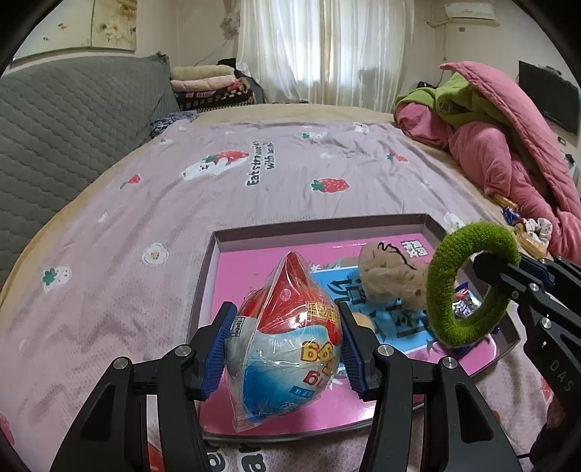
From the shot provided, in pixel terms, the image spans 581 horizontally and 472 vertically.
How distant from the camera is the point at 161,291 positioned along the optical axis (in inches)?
8.86

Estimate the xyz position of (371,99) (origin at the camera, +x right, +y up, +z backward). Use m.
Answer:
(1.084, 1.912, -2.263)

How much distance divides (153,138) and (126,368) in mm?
1273

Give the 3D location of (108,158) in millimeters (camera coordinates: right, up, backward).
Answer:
(-712, 361, -631)

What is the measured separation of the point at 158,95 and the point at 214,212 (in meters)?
1.338

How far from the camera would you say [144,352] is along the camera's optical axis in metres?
0.171

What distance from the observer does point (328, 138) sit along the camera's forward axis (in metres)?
0.606

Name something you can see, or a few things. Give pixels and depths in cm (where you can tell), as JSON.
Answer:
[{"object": "lilac strawberry-print sheet", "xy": [254, 174], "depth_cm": 43.6}, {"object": "grey quilted headboard", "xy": [73, 120]}, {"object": "shallow pink-lined box", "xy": [232, 272], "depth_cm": 25.3}]

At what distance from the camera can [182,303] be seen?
0.216m

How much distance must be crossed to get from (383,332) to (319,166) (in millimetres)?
385

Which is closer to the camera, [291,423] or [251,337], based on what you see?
[251,337]

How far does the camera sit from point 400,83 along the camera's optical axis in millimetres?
2072

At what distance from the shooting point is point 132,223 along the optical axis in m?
0.313

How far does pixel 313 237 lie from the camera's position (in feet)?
0.934

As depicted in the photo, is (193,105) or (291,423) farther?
(193,105)

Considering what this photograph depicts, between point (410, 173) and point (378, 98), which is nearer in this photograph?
point (410, 173)

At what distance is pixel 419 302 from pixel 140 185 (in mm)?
553

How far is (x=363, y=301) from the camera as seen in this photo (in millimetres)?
213
